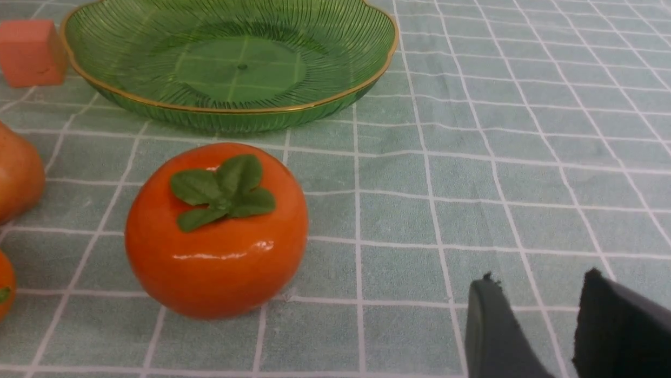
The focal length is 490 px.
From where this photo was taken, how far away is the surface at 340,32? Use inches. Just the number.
17.1

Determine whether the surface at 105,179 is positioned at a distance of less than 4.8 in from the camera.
no

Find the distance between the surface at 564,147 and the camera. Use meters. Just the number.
0.355

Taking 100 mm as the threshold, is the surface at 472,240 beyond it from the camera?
yes

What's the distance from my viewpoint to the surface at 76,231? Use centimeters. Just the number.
27.3

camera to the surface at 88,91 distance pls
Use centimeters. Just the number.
37.0

